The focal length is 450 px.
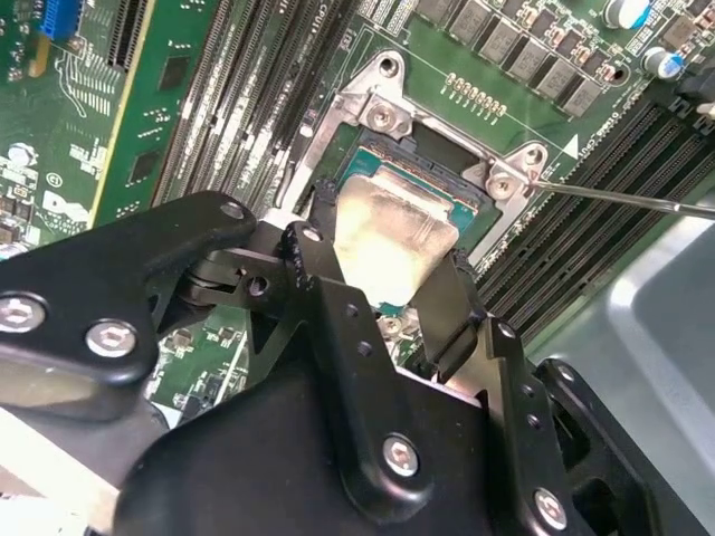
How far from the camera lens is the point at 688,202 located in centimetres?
15.4

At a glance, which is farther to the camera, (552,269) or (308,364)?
(552,269)

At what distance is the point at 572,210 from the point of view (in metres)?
0.16

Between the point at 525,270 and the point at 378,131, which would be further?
the point at 525,270

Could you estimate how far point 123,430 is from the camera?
0.06 m

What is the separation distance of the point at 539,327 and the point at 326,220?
0.11m

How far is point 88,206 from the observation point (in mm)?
158

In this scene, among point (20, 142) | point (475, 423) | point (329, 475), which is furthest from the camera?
point (20, 142)

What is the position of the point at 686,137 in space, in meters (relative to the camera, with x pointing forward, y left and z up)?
(0.139, -0.105, 0.041)

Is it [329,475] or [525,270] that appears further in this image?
[525,270]

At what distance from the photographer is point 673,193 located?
0.15 m

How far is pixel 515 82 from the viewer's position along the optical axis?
132 millimetres

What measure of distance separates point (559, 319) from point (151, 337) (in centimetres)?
16.6

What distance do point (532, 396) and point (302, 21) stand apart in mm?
113

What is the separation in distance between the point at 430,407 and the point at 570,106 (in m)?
0.10

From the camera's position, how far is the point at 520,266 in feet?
0.55

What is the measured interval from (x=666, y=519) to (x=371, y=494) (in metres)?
0.06

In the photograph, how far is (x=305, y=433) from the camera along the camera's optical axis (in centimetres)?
6.5

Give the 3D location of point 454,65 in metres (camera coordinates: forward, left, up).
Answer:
(0.130, -0.029, 0.059)

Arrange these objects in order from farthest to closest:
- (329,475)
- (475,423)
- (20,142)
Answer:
1. (20,142)
2. (475,423)
3. (329,475)

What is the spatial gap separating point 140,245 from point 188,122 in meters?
0.07

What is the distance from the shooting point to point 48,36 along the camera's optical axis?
0.385 ft

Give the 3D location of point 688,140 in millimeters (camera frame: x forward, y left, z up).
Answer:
(140, -106, 40)
